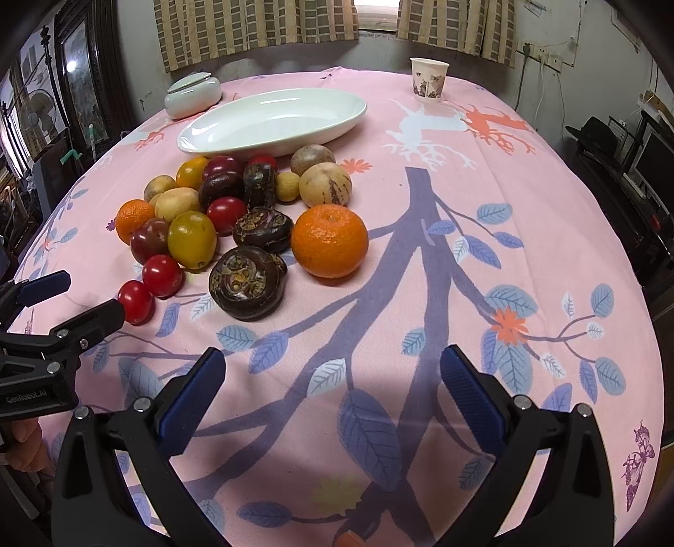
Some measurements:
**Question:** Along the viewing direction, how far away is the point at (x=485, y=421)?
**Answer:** Around 64 mm.

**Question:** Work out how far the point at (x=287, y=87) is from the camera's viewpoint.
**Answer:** Around 442 mm.

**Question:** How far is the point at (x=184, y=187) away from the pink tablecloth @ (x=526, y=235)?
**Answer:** Around 306 mm.

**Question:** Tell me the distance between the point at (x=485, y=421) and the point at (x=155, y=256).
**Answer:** Around 207 mm.

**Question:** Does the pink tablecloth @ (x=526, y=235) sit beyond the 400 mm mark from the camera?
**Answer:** No.

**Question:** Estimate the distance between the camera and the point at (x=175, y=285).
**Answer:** Around 157 mm.

